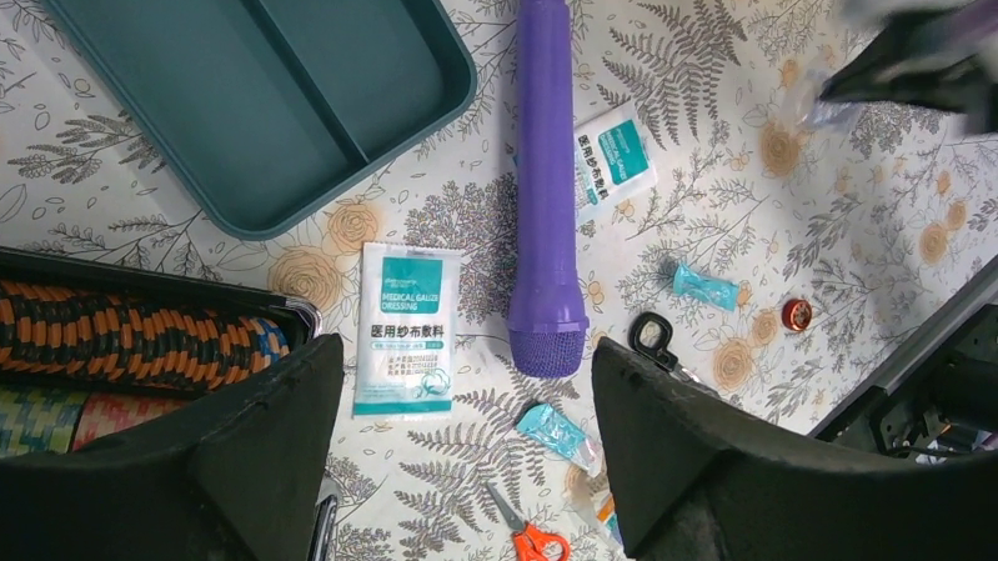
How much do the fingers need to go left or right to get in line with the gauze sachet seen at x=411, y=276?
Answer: Roughly 3.2 centimeters to the left.
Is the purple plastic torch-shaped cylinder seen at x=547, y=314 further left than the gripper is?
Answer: No
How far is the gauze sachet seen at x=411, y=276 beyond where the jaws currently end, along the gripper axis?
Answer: Roughly 12.0 centimeters.
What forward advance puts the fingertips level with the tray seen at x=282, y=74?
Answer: 17.8 centimeters forward.
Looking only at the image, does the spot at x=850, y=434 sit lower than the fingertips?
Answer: Yes.
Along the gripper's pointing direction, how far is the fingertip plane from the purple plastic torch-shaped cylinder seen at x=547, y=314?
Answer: About 9.8 centimeters, forward only.
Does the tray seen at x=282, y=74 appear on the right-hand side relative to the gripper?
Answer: No
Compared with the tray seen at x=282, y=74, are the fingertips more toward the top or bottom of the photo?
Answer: The fingertips are closer to the bottom edge than the tray seen at x=282, y=74.
